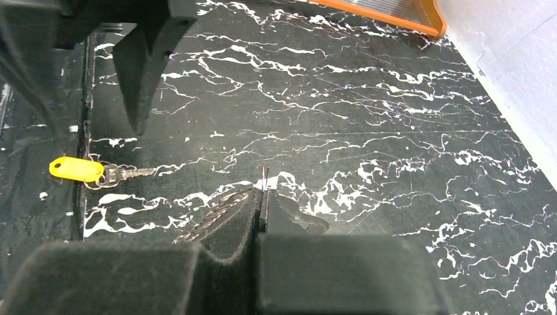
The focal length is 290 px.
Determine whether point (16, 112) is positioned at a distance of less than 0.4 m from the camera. yes
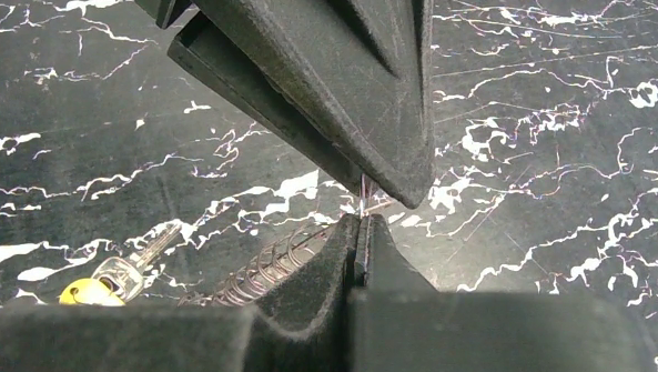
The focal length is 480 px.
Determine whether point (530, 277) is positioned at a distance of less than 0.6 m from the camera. yes
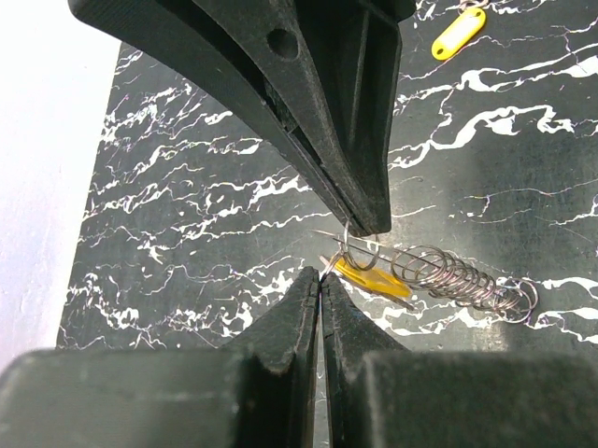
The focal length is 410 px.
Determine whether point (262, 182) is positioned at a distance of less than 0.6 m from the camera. yes
